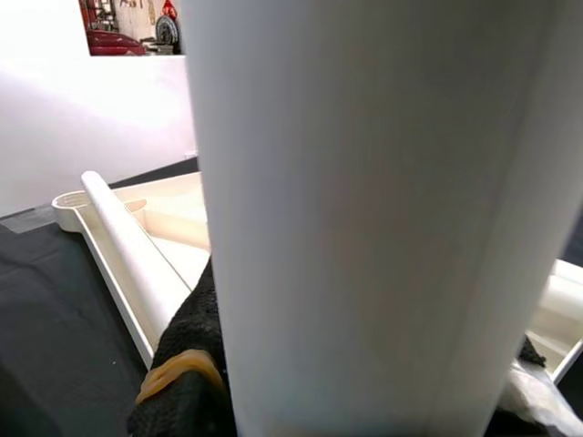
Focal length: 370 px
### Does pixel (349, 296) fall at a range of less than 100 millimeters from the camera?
Yes

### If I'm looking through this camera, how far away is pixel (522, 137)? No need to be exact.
41 millimeters

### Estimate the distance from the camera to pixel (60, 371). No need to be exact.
234 millimeters

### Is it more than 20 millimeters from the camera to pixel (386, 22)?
Yes

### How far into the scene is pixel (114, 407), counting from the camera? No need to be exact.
214 millimeters

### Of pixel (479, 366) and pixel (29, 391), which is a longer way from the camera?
Pixel (29, 391)

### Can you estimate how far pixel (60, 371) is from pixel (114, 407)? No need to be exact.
50 millimeters

